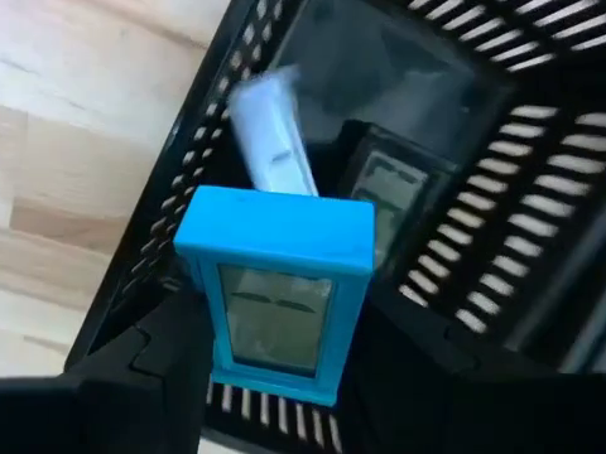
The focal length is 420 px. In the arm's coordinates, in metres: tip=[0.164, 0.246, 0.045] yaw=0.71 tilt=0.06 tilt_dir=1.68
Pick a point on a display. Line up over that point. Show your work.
Display: at (392, 189)
Where the gripper would land: (288, 295)
Offset right in the picture ≈ 0.043 m
Offset up in the picture ≈ 0.017 m
Picture right, in the arm's axes = (cos(yaw), sin(yaw)) = (cos(0.71), sin(0.71)) = (0.758, 0.652)
Picture up, in the arm's axes = (-sin(yaw), cos(yaw)) = (-0.652, 0.758)
Move = offset right × picture right + offset up × picture up = 0.043 × (0.758, 0.652) + 0.017 × (-0.652, 0.758) = (0.022, 0.041) m
New position = tip + move = (0.164, 0.246) + (0.022, 0.041) = (0.186, 0.287) m
Length of the move = √(0.022² + 0.041²) = 0.047 m
Lined up to begin with (within 0.02 m)? 0.047 ≥ 0.02, so no
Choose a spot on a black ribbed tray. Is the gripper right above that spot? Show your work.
Black ribbed tray: at (479, 114)
Where the gripper would land: (288, 295)
Offset right in the picture ≈ 0.075 m
Offset up in the picture ≈ 0.044 m
Picture right, in the arm's axes = (cos(yaw), sin(yaw)) = (cos(0.71), sin(0.71)) = (0.758, 0.652)
Picture up, in the arm's axes = (-sin(yaw), cos(yaw)) = (-0.652, 0.758)
Move = offset right × picture right + offset up × picture up = 0.075 × (0.758, 0.652) + 0.044 × (-0.652, 0.758) = (0.028, 0.082) m
New position = tip + move = (0.164, 0.246) + (0.028, 0.082) = (0.192, 0.328) m
Length of the move = √(0.028² + 0.082²) = 0.087 m
Lined up (within 0.02 m)? 0.087 ≥ 0.02, so no
